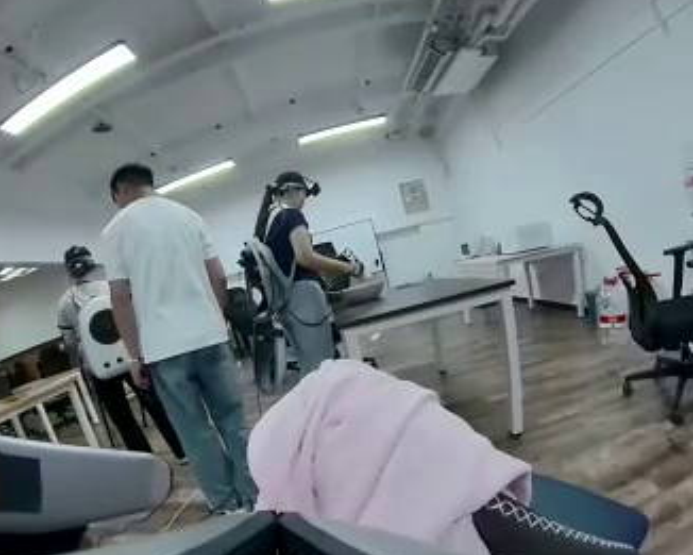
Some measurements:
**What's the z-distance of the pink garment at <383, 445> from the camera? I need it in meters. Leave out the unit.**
0.18

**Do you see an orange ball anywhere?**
no

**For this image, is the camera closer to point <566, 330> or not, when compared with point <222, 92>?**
yes

